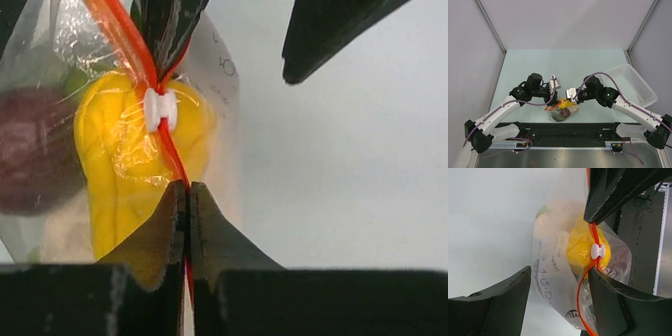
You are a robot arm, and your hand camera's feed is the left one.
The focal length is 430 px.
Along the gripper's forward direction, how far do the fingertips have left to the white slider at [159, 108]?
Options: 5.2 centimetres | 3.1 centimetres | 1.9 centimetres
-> 3.1 centimetres
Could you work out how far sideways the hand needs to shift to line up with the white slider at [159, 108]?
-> left 1.2 centimetres
